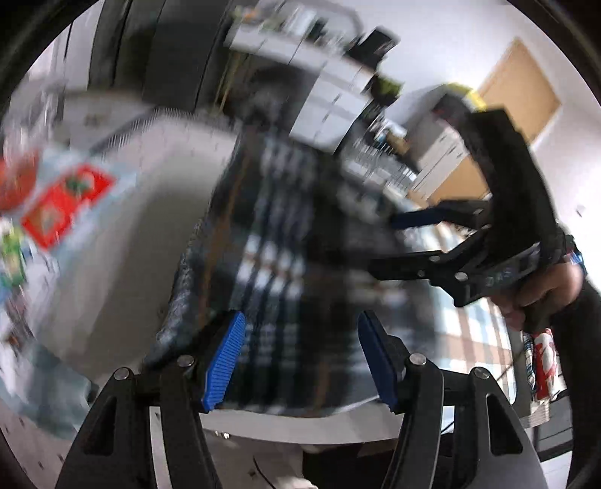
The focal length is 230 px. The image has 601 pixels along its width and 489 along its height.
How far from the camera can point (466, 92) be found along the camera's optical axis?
84.8 centimetres

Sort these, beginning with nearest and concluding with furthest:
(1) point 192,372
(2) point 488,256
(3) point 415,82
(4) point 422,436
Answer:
1. (4) point 422,436
2. (1) point 192,372
3. (2) point 488,256
4. (3) point 415,82

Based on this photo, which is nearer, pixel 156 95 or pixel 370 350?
pixel 370 350

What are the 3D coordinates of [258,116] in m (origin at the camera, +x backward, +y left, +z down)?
(-1.372, 0.273, -0.852)

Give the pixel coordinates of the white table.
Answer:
(158, 181)

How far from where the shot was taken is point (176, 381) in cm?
5.9

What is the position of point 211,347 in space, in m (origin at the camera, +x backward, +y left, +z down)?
(-0.079, 0.034, 0.039)

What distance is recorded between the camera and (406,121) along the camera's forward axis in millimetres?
1271

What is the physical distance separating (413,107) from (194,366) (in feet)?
5.395

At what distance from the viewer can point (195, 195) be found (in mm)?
187

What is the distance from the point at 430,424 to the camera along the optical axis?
0.132 feet

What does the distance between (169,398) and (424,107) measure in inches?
66.44

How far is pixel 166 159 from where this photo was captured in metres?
0.197

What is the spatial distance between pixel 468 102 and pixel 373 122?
1.990ft

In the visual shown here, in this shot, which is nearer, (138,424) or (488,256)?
(138,424)

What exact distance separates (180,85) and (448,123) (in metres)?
1.645

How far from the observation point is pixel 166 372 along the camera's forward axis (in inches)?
2.45

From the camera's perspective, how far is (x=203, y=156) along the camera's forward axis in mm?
222
